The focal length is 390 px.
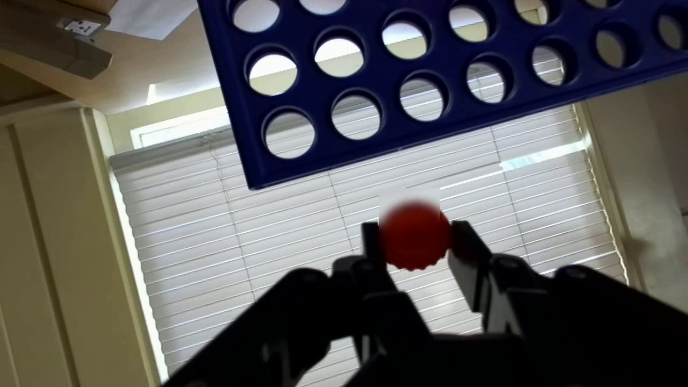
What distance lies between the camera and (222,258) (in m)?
0.708

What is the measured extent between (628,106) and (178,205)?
0.862m

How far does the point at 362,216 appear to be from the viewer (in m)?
0.733

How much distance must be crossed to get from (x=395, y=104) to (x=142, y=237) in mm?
648

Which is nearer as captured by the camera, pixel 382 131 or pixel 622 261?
pixel 382 131

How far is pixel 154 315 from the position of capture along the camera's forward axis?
0.693 meters

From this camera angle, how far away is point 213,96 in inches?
29.29

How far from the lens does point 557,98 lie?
19.7cm

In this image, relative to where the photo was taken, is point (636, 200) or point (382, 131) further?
point (636, 200)

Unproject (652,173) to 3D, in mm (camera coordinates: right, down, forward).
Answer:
(587, -43, 757)

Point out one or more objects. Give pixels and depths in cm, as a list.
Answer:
- orange disc (414, 244): 15.3 cm

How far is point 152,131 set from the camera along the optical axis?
2.443 feet

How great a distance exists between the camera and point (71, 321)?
66.5 centimetres

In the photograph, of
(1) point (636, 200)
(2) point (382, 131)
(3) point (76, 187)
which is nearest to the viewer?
(2) point (382, 131)

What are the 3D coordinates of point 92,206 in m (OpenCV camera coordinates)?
(-0.435, 0.018, 0.677)

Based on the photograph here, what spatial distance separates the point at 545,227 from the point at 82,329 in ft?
2.786

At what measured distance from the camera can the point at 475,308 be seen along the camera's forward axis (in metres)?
0.140

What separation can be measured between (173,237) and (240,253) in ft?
0.399
